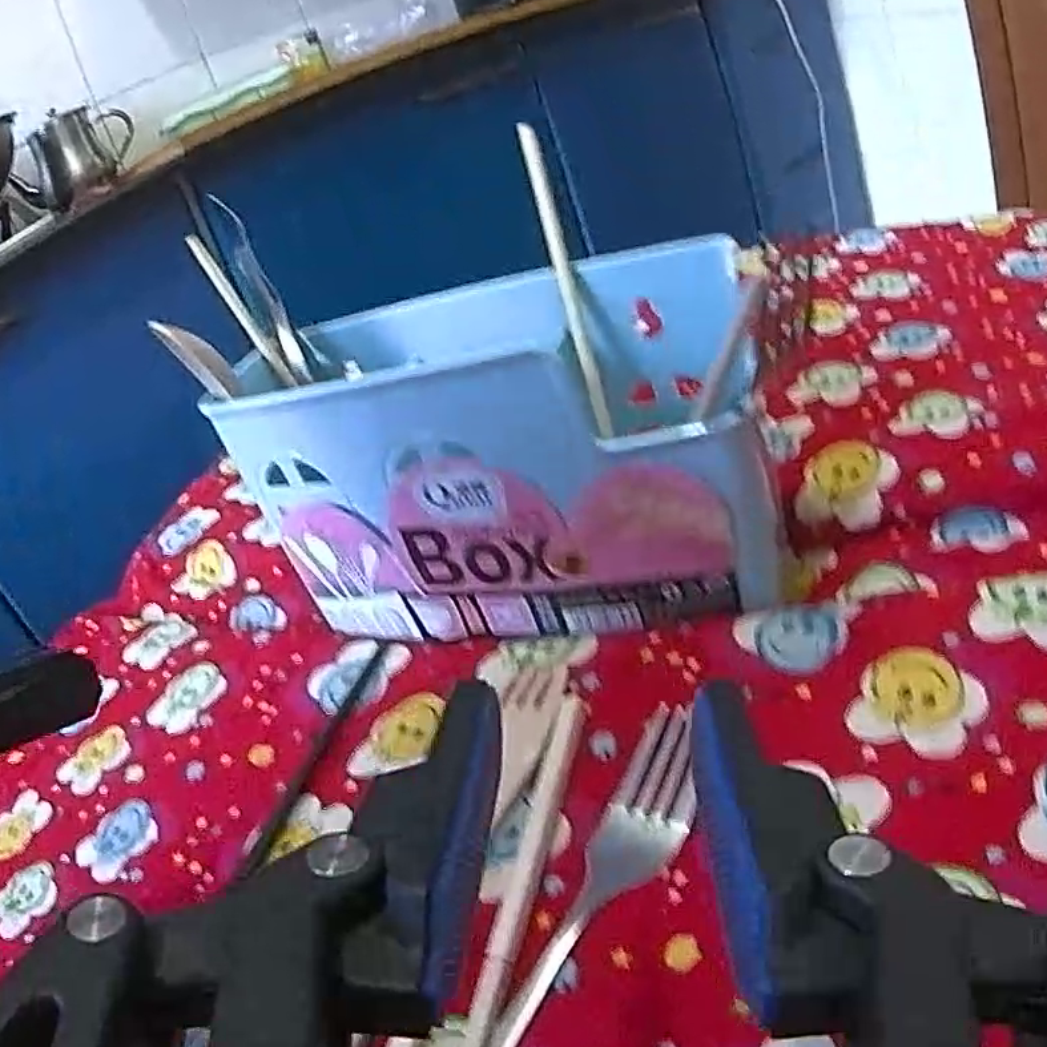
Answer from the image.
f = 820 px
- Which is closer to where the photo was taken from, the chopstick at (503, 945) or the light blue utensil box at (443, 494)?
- That's the chopstick.
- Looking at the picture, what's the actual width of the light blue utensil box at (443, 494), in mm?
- 126 mm, roughly.
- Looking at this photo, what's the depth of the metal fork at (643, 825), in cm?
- It's 20.6 cm away.
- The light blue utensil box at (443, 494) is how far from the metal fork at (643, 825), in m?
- The distance is about 0.119 m.
